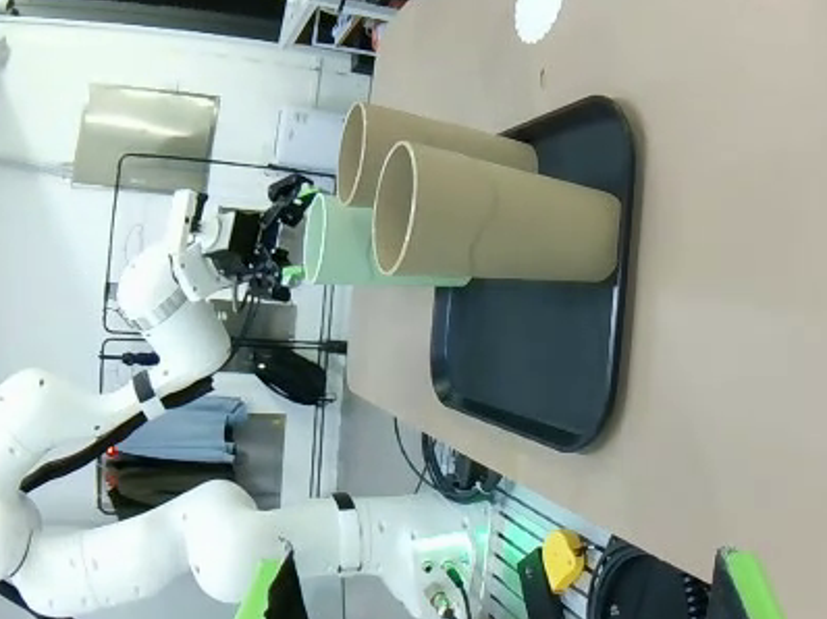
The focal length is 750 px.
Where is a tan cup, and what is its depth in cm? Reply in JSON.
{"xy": [454, 217], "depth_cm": 44.4}
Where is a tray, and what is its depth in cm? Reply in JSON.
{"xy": [526, 352], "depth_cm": 63.4}
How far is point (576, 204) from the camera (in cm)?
49.0
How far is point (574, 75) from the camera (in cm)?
58.5
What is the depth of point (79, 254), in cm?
381.8
